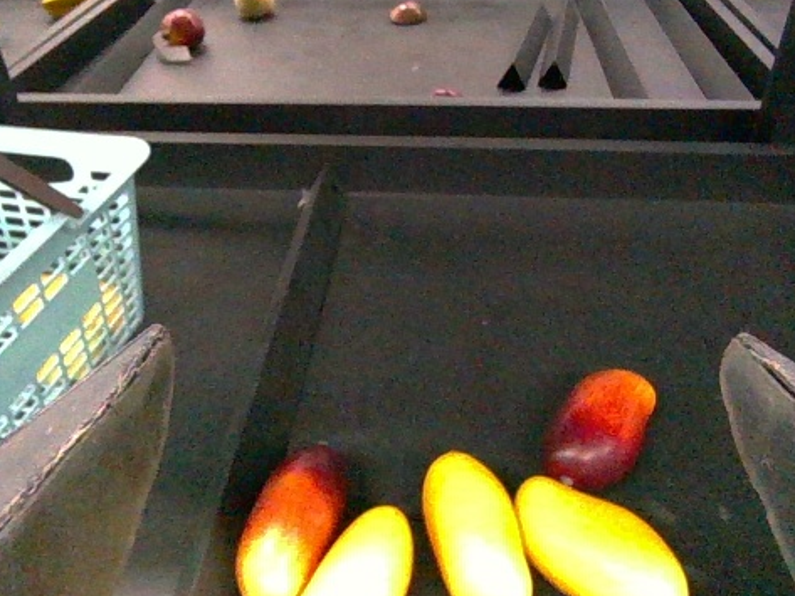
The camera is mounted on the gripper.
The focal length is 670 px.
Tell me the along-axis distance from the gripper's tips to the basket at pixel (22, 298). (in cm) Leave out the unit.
28.3
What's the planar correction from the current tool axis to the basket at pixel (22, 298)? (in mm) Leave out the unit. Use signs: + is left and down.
(260, 212)
